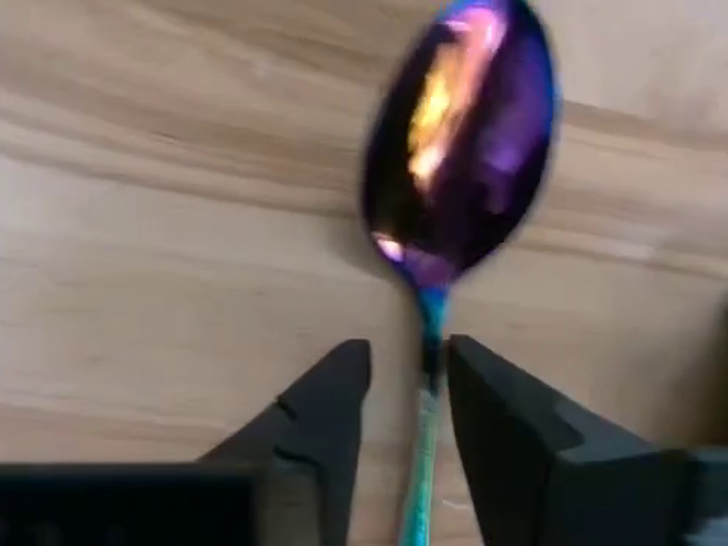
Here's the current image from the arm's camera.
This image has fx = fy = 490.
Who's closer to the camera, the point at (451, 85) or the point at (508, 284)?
point at (451, 85)
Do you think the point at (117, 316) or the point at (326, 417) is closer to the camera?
point at (326, 417)
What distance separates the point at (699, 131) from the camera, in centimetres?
10.4
